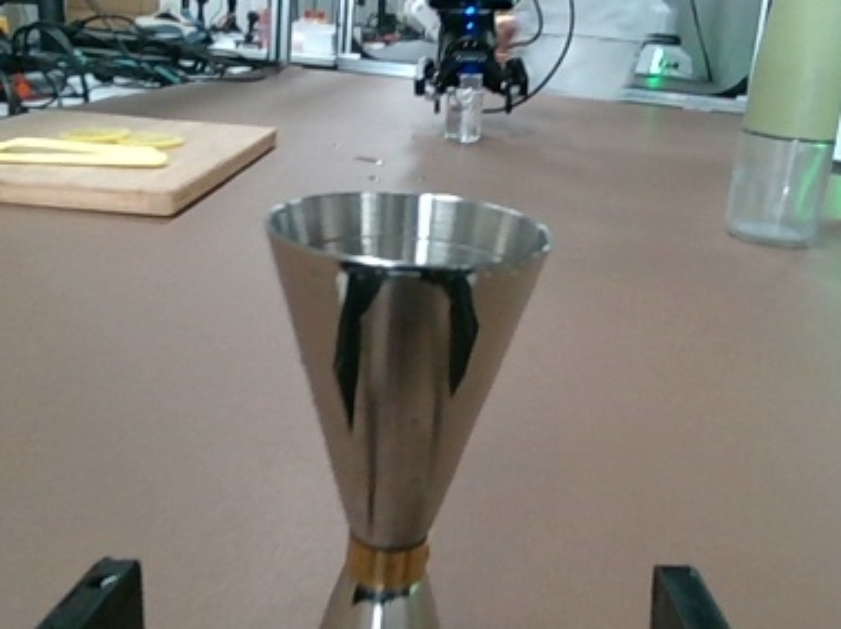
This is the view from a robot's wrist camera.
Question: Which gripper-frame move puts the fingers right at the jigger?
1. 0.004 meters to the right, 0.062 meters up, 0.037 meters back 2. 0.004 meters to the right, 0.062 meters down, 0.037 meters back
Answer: 1

